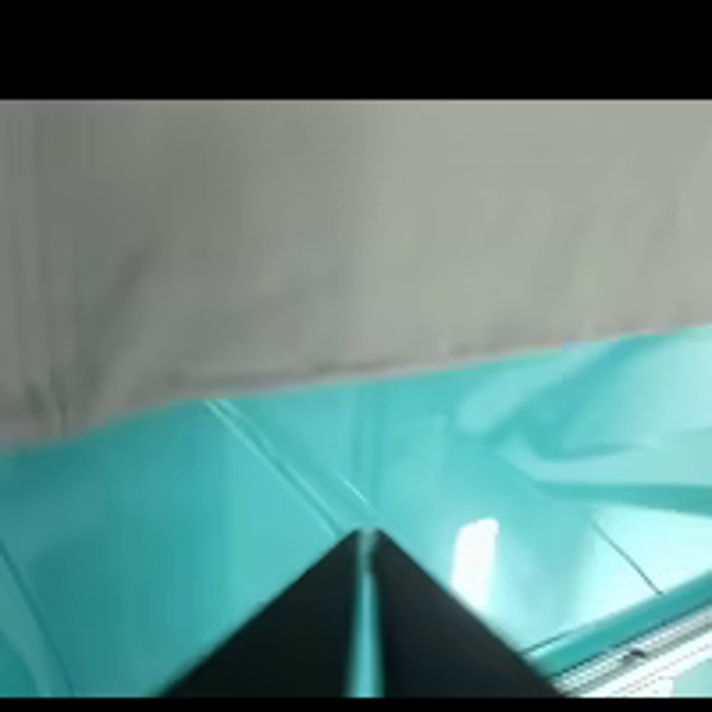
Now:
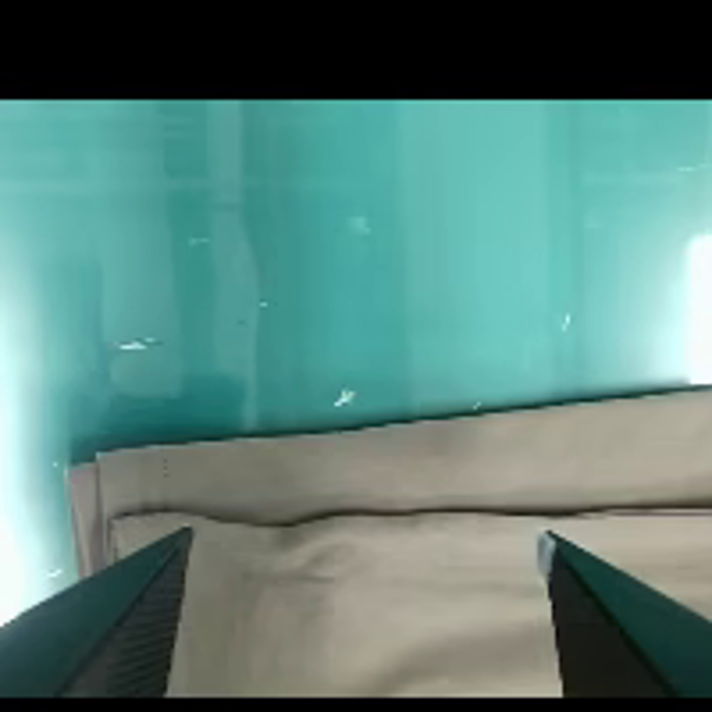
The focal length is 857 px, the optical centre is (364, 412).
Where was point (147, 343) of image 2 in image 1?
out of view
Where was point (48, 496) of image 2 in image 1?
out of view
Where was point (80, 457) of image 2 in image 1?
out of view
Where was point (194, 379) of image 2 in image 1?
out of view
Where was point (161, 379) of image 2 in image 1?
out of view
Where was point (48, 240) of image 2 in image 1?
out of view
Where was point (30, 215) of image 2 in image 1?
out of view
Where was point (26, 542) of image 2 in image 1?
out of view
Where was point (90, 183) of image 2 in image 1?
out of view
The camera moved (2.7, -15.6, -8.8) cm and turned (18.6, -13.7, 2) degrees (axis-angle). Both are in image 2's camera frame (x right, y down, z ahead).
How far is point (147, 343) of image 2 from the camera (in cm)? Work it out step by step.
Same point in image 1: out of view, so can't triangulate
Depth ≈ 29.4 cm
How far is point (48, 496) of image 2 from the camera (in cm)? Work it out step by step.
Same point in image 1: out of view, so can't triangulate
Depth ≈ 29.2 cm
